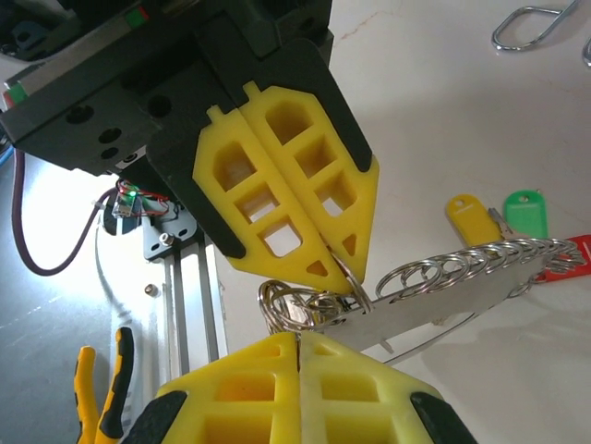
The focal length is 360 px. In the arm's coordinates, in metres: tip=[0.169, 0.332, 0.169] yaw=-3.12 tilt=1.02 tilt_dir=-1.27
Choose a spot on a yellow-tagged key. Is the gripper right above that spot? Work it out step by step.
Yellow-tagged key: at (468, 216)
Spot straight below the gripper: (404, 389)
Offset right in the picture ≈ 0.057 m
Offset up in the picture ≈ 0.104 m
Picture right, in the arm's axes = (cos(yaw), sin(yaw)) = (cos(-3.12), sin(-3.12)) = (-1.000, -0.022)
Picture up, in the arm's axes = (-sin(yaw), cos(yaw)) = (0.022, -1.000)
Move = offset right · picture right + offset up · picture up = 0.057 · (-1.000, -0.022) + 0.104 · (0.022, -1.000) = (-0.055, -0.105) m
Goal = tip + move = (0.169, 0.332) + (-0.055, -0.105) = (0.114, 0.227) m
Length of the move = √((-0.055)² + (-0.105)²) = 0.119 m
Lined up (within 0.02 m)? 0.119 ≥ 0.02, so no
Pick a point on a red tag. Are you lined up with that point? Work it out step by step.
Red tag: at (584, 240)
Spot straight below the gripper: (404, 389)
Offset right in the picture ≈ 0.113 m
Offset up in the picture ≈ 0.075 m
Picture right, in the arm's axes = (cos(yaw), sin(yaw)) = (cos(-3.12), sin(-3.12)) = (-1.000, -0.022)
Picture up, in the arm's axes = (-sin(yaw), cos(yaw)) = (0.022, -1.000)
Move = offset right · picture right + offset up · picture up = 0.113 · (-1.000, -0.022) + 0.075 · (0.022, -1.000) = (-0.111, -0.077) m
Goal = tip + move = (0.169, 0.332) + (-0.111, -0.077) = (0.058, 0.255) m
Length of the move = √((-0.111)² + (-0.077)²) = 0.135 m
Lined up (within 0.02 m)? 0.135 ≥ 0.02, so no
